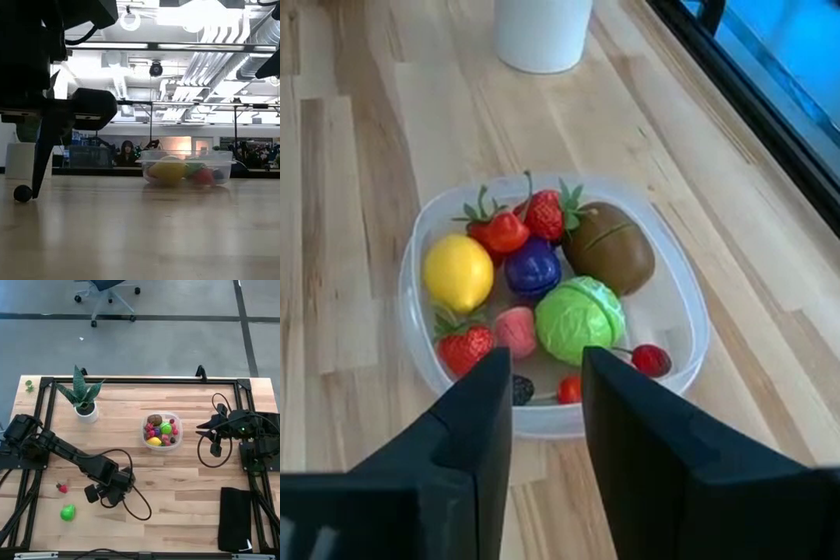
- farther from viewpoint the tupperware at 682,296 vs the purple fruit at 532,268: tupperware
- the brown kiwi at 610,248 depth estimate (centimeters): 31.6
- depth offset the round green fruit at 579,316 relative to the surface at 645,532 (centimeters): 21.9
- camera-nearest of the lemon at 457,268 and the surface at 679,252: lemon at 457,268
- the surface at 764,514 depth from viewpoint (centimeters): 4.5
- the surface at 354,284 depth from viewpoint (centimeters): 32.8
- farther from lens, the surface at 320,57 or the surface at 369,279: surface at 320,57
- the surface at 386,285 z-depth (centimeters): 33.2
